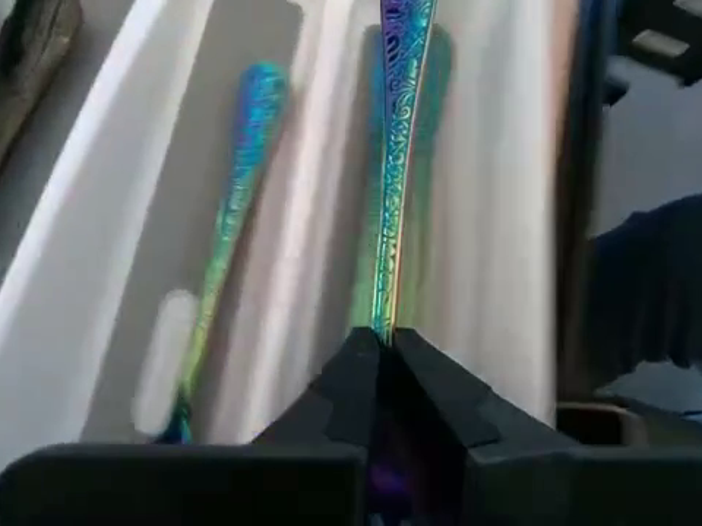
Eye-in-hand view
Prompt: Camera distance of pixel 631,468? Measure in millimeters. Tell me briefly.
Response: I'd estimate 35 millimeters.

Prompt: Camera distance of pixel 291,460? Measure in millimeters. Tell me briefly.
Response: I'd estimate 34 millimeters.

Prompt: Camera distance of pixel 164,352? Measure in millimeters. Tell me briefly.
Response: I'd estimate 144 millimeters.

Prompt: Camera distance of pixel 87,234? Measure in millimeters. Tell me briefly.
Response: I'd estimate 132 millimeters.

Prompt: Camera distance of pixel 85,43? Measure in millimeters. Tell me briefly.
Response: I'd estimate 161 millimeters.

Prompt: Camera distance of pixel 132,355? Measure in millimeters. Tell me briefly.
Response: I'd estimate 141 millimeters.

